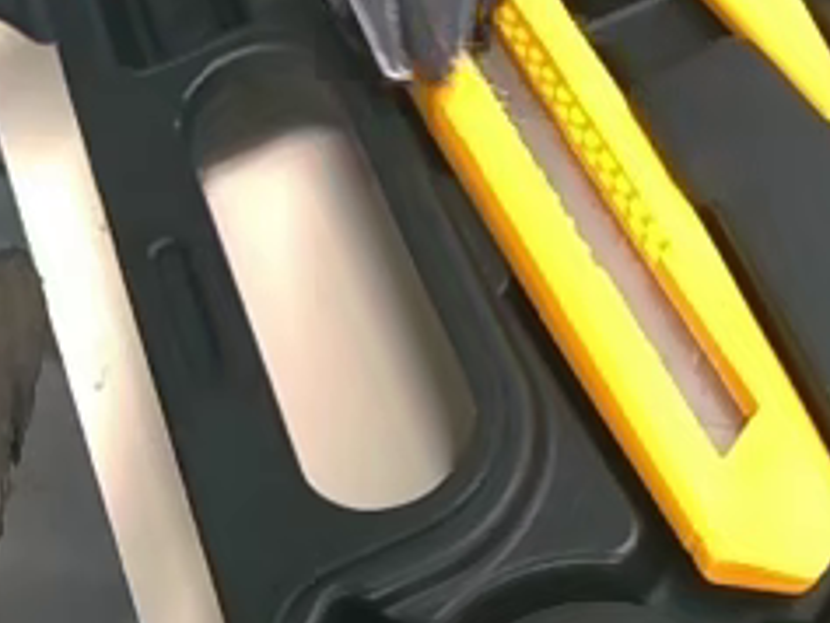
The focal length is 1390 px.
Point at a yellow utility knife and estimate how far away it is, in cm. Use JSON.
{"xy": [618, 260], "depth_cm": 20.7}
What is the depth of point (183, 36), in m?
0.25
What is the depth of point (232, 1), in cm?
24.8
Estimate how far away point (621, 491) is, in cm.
18.7
